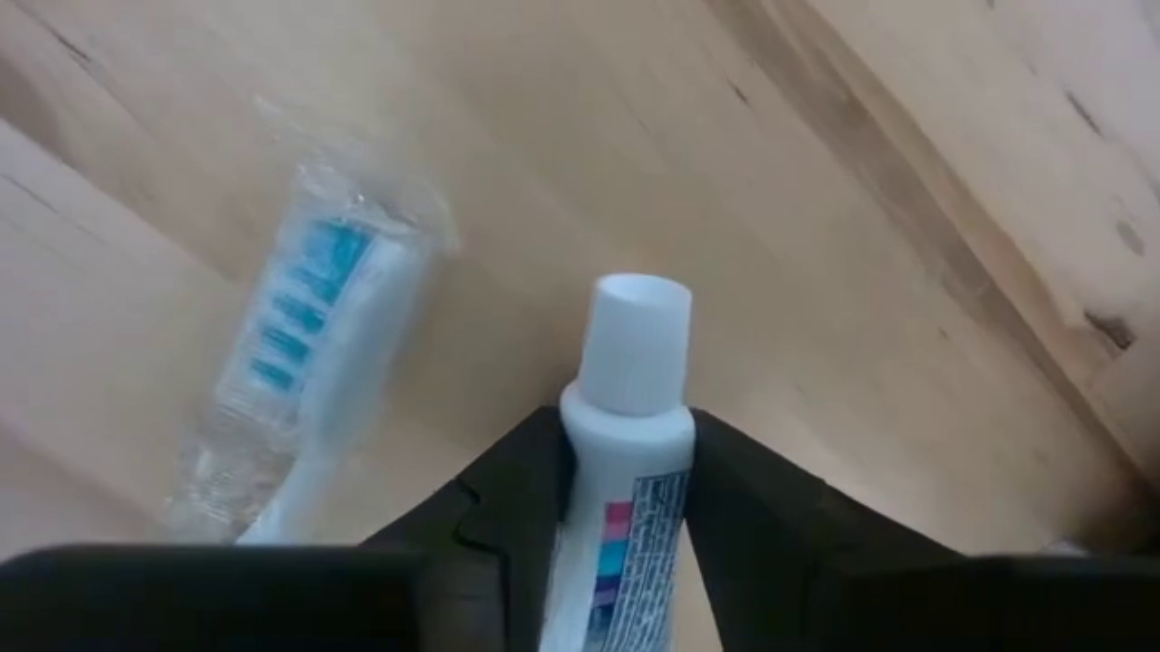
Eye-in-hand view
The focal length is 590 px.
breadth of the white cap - 1.6 centimeters
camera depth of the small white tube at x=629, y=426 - 9.0 centimeters
